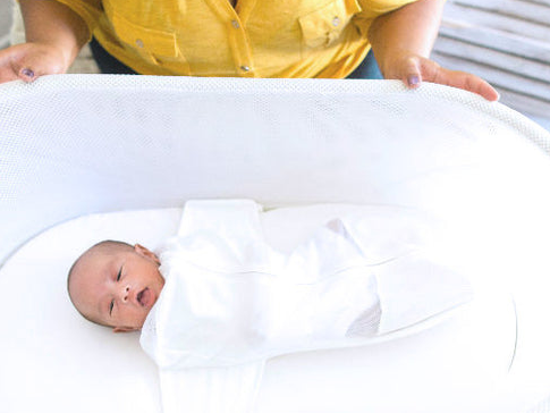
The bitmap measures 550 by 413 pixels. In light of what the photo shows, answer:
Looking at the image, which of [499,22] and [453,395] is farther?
[499,22]

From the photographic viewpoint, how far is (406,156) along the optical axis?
1.00 m

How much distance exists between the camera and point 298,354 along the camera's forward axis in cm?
98

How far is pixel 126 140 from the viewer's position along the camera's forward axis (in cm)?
102

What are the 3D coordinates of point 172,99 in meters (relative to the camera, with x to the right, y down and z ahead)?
(-0.13, -0.13, 0.95)

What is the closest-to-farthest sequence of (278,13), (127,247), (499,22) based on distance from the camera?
(278,13) < (127,247) < (499,22)

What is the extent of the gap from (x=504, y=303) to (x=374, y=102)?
0.32m

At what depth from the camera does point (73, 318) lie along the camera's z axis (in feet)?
3.37

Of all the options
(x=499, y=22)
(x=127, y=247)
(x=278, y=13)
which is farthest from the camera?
(x=499, y=22)

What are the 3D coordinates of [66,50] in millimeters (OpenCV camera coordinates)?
(-260, -195, 968)

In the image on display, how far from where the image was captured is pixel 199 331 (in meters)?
0.96

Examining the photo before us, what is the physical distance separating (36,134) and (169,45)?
212mm

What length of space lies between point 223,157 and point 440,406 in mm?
435

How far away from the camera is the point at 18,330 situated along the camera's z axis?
102cm

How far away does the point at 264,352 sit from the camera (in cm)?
96

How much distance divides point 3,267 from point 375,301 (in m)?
0.52

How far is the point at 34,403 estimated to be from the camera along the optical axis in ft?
3.14

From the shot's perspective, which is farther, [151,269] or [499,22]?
[499,22]

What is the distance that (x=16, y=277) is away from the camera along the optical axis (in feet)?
3.46

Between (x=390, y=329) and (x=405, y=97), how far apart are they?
0.29 meters

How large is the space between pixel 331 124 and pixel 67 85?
33cm

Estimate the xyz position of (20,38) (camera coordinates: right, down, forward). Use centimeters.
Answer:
(-46, -31, 142)
